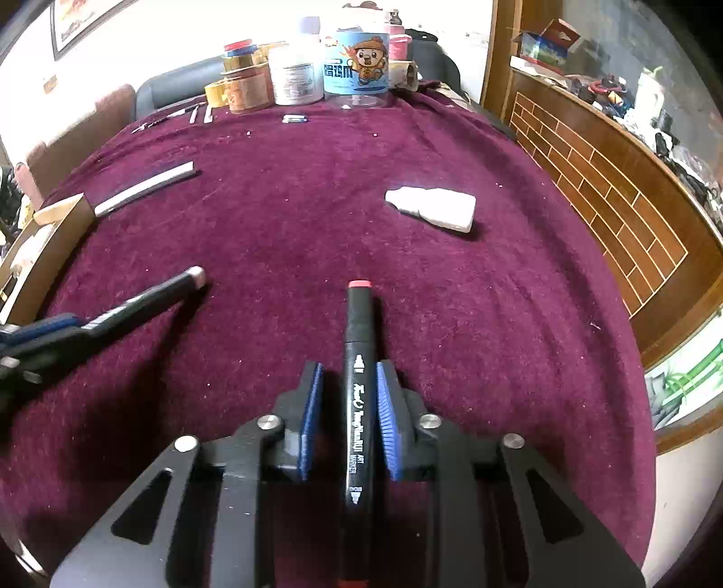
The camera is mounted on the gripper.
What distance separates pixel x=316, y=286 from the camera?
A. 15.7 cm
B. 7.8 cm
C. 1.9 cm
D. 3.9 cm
A
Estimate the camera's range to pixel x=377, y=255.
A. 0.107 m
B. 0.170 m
B
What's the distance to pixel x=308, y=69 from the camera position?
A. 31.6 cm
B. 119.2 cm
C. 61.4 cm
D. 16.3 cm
A
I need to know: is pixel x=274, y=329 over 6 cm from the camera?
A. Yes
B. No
A
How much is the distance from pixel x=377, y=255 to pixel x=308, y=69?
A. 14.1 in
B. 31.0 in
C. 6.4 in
A
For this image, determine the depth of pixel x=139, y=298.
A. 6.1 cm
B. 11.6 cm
B
